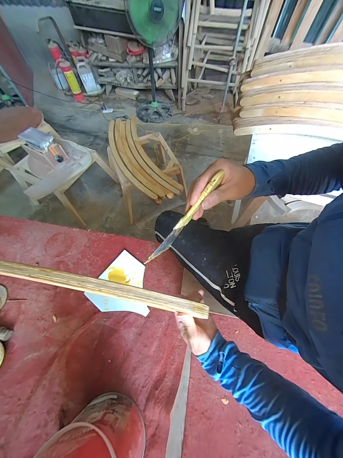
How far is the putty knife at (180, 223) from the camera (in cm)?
29.1
